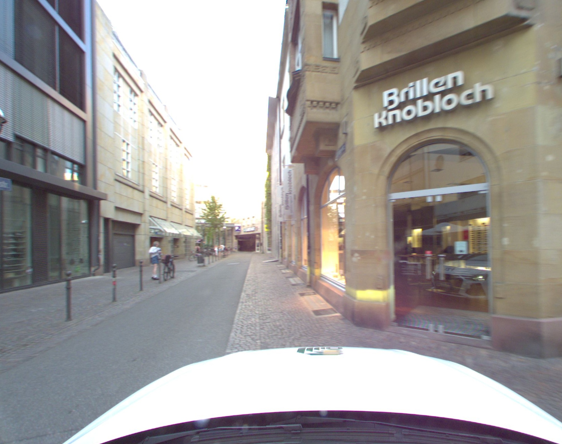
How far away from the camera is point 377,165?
183 inches

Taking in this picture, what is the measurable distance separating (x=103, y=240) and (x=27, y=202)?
5001mm

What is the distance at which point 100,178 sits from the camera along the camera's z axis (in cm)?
1641

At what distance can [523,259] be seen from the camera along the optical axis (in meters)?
3.23

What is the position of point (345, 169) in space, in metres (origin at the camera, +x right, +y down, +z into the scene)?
(1.30, -1.02, 5.40)

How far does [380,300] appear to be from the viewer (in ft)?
14.5

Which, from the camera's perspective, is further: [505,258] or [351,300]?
[351,300]

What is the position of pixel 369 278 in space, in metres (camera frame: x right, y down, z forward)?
(1.55, 0.97, 4.60)

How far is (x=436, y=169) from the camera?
5996mm

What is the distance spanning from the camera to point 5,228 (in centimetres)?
1165

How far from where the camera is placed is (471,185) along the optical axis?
12.6ft

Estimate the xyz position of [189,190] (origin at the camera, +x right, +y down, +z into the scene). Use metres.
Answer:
(-11.33, -3.82, 37.65)

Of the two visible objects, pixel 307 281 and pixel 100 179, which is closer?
pixel 307 281

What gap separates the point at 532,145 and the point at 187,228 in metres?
35.0

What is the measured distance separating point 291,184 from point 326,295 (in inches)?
286

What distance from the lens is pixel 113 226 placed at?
19123 mm

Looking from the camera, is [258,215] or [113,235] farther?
[258,215]

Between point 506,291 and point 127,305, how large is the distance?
8777mm

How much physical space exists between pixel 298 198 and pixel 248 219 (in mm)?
38666

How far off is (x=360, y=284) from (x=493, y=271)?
2.02m

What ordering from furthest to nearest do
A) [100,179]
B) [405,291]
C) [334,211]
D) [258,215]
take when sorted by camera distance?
[258,215] > [100,179] > [334,211] > [405,291]

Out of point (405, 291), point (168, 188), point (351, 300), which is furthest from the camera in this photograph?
point (168, 188)

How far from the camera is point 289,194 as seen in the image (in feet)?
43.0
